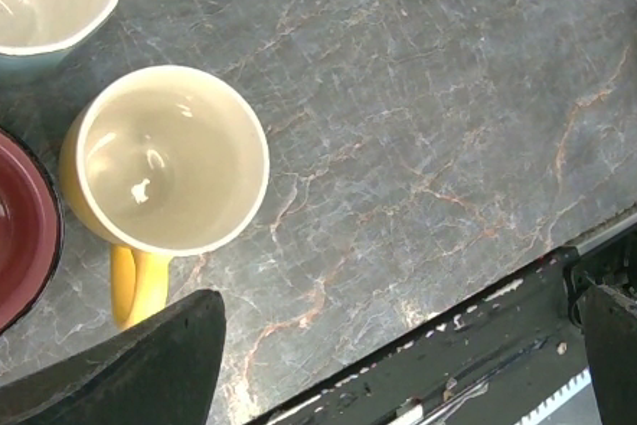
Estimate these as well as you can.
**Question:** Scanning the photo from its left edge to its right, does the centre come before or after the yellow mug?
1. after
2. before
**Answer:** 1.

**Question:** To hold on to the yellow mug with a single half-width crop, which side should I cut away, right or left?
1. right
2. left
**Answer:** 1.

